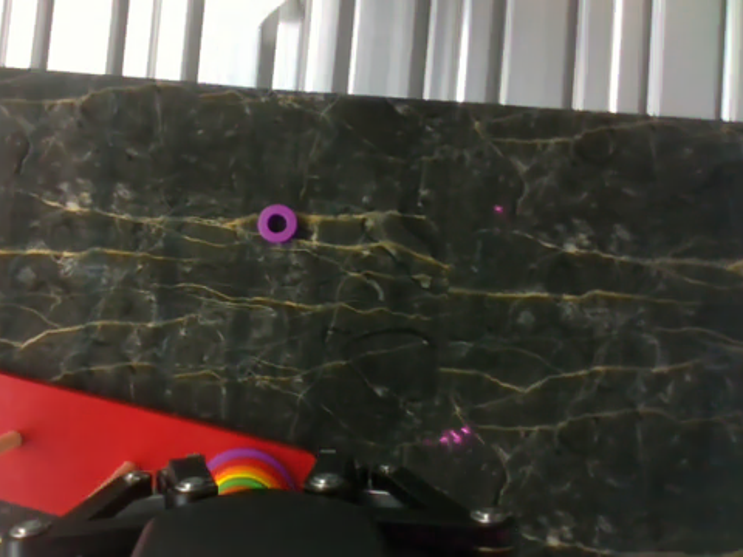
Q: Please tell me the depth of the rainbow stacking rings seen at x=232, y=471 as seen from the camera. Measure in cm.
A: 32.0
